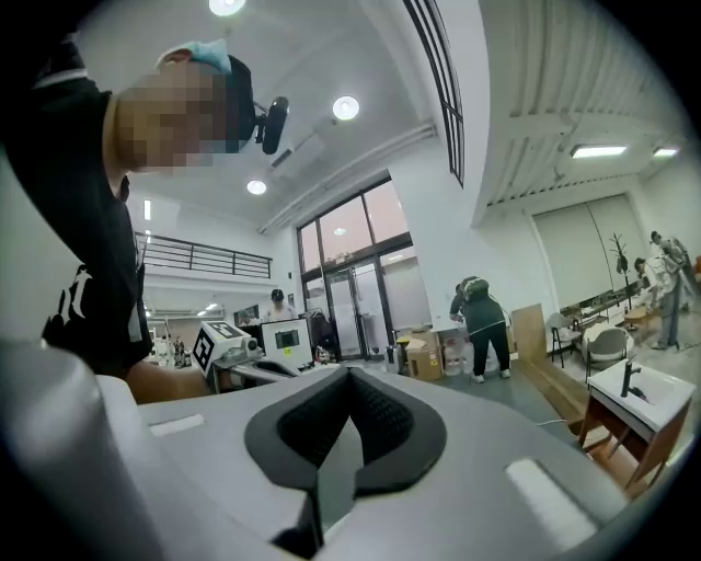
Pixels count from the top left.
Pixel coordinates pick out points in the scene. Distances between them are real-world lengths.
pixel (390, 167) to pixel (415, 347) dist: 4.12 meters
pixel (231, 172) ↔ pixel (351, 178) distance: 3.30 meters
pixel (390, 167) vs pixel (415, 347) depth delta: 1.02 meters
